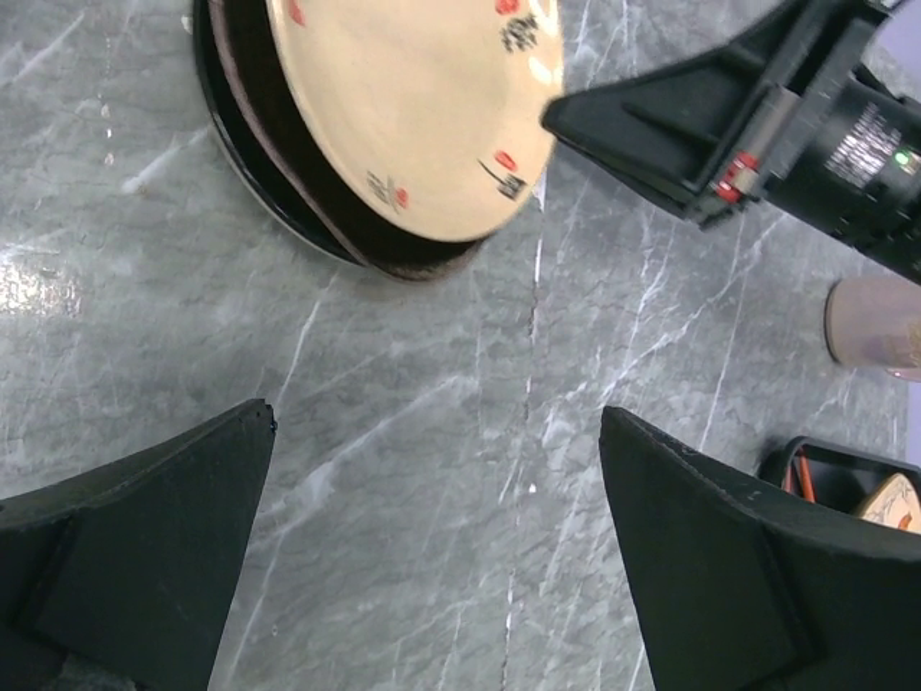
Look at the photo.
Please say if the glossy dark brown plate at (407,258) is on the left or right of the tool.
The side of the gripper that the glossy dark brown plate at (407,258) is on is the left.
How far does the hand have to reach forward to get level with the glossy dark brown plate at (407,258)?
Along the tool axis, the glossy dark brown plate at (407,258) sits beyond the tool tip by 9.1 cm.
Question for the scene: gripper goes 9 cm ahead in its facing direction — is the cream plate at (420,97) still beyond it?
Yep.
Which way should the end effector shift to line up with the cream plate at (420,97), left or right?
Measured against the claw, the cream plate at (420,97) lies left.
